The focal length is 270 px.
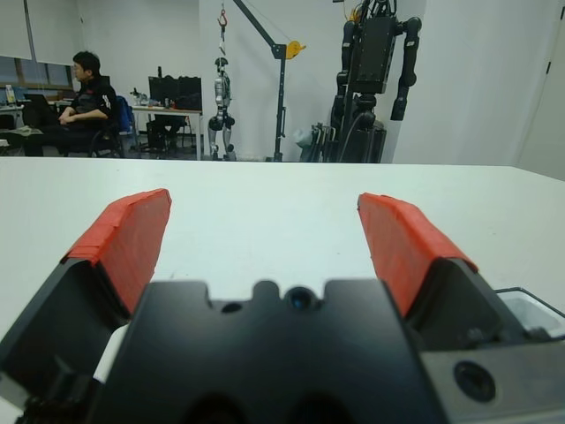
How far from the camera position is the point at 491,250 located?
11.81 inches

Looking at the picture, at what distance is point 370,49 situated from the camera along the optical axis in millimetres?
1426

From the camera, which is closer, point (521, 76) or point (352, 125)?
point (352, 125)

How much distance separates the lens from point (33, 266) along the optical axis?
0.760 feet

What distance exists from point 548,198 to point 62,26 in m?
4.246

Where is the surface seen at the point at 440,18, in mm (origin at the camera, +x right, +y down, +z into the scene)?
(1374, -1616, 2046)

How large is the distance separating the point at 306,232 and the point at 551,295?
0.754ft

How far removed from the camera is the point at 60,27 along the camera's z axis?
2.843 meters

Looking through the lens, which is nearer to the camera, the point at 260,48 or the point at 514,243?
the point at 514,243

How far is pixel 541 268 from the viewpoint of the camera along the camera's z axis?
26.5cm

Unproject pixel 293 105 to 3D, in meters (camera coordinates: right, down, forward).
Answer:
(0.264, -1.162, 2.628)

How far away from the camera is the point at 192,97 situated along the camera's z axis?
8.582 ft

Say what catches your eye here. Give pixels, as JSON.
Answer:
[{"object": "seated person", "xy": [84, 106]}]

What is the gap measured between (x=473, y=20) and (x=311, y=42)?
130.1 cm

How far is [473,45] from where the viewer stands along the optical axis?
6.960 ft

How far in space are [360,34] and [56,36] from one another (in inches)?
131.38

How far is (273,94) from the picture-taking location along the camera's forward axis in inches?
100.62

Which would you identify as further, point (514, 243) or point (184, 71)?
point (184, 71)
